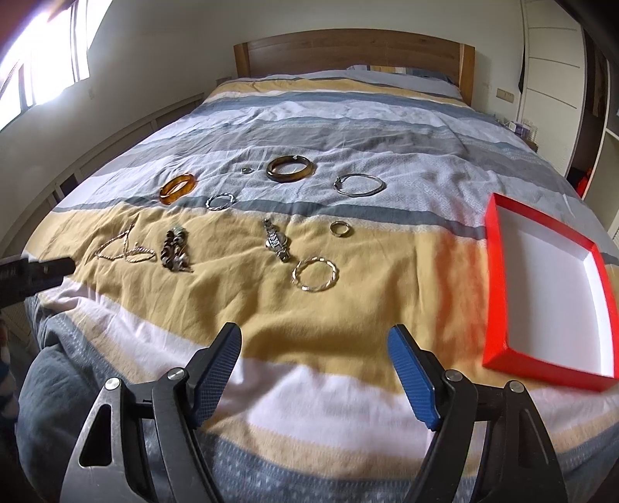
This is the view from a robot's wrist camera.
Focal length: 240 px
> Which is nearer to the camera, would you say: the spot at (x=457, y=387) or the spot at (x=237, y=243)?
That's the spot at (x=457, y=387).
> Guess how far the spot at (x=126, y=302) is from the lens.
Somewhere near 0.196 meters.
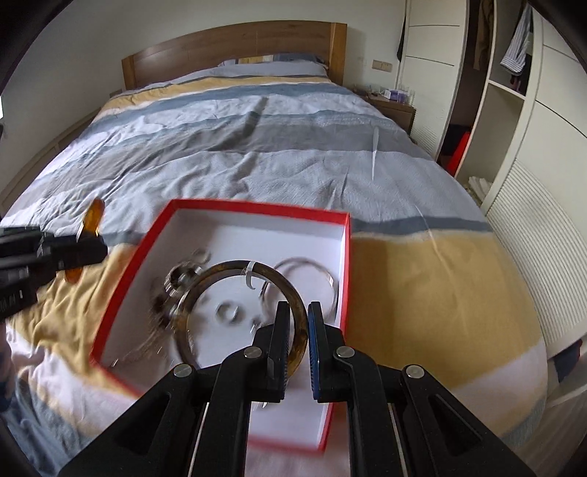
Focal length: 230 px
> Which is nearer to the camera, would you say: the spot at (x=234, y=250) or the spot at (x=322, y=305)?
That's the spot at (x=322, y=305).
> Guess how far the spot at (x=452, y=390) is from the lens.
Somewhere near 0.132 meters.
